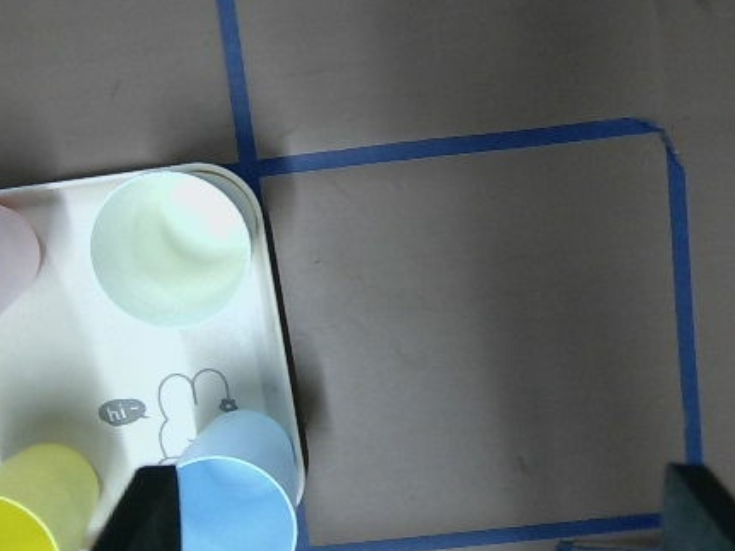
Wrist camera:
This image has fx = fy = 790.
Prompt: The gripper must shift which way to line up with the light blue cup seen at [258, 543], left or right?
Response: left

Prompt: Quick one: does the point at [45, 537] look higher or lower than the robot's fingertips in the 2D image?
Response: lower

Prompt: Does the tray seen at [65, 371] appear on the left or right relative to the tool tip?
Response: left

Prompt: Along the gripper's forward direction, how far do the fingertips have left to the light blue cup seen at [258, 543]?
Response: 9.9 in

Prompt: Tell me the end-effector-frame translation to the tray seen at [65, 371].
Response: left: 7.5 in, down: 3.0 in, forward: 11.7 in

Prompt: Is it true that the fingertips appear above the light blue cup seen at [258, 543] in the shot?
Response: yes

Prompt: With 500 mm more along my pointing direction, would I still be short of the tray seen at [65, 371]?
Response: no

